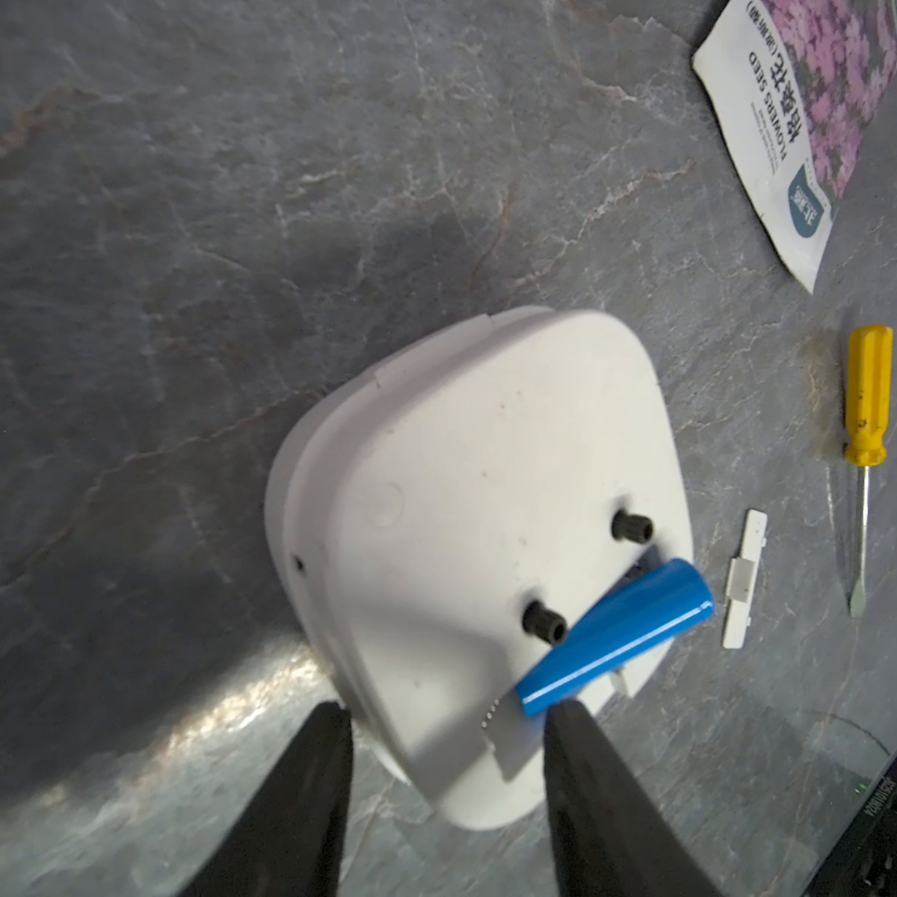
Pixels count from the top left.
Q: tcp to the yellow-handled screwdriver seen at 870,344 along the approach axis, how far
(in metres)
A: 0.179
